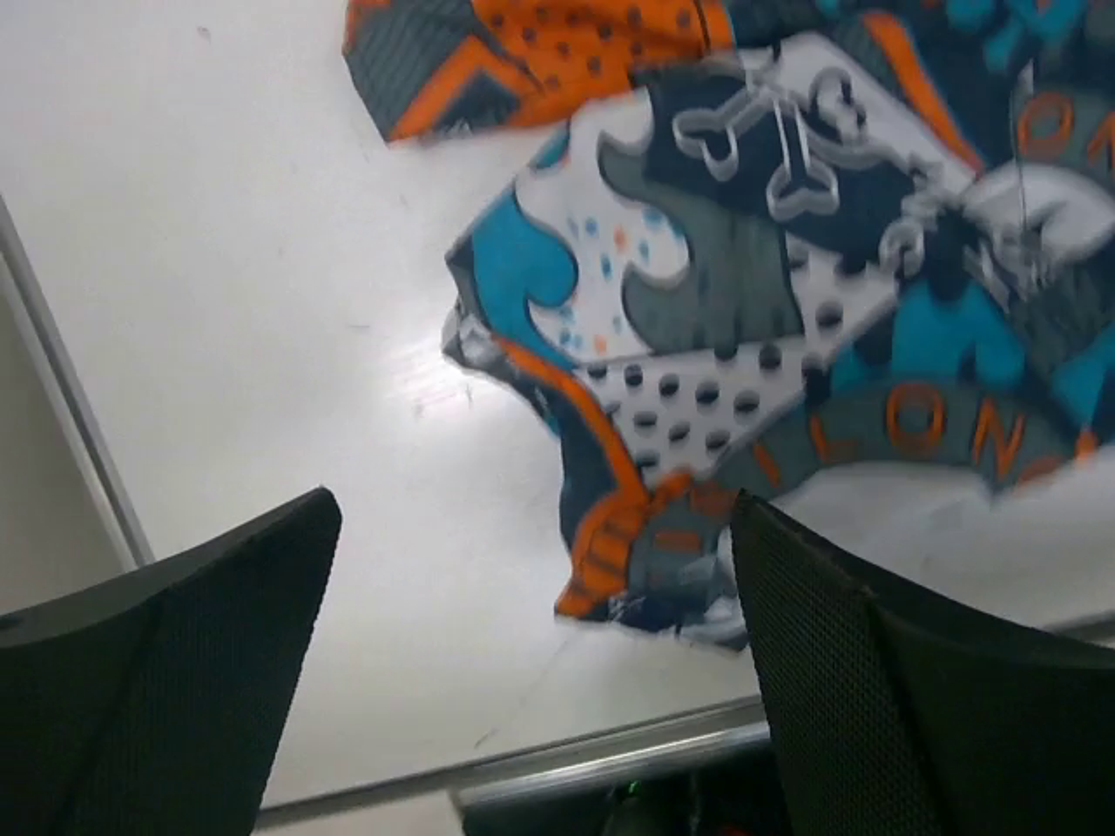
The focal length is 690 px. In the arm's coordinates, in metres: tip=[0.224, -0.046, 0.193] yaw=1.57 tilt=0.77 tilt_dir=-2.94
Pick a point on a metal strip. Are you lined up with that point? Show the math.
Metal strip: pixel (63, 382)
Going straight down, the gripper lands at: (618, 410)
Error right in the image ≈ -0.324 m
Error up in the image ≈ 0.008 m
Image right, in the arm's axes = (cos(yaw), sin(yaw)) = (cos(1.57), sin(1.57)) = (0.001, 1.000)
Image up, in the arm's axes = (-sin(yaw), cos(yaw)) = (-1.000, 0.001)
Move = error right × image right + error up × image up = -0.324 × (0.001, 1.000) + 0.008 × (-1.000, 0.001) = (-0.008, -0.324) m
Goal = tip + move = (0.224, -0.046) + (-0.008, -0.324) = (0.216, -0.370) m
Length of the move = √((-0.008)² + (-0.324)²) = 0.324 m
Lined up (within 0.02 m)? 0.324 ≥ 0.02, so no
